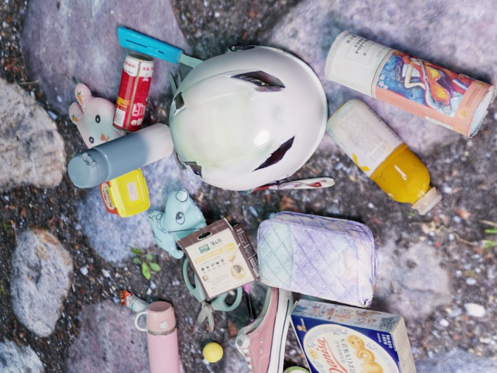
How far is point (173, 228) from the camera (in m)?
1.20
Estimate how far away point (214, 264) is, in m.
1.14
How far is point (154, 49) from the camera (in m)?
1.11
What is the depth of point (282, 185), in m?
1.06
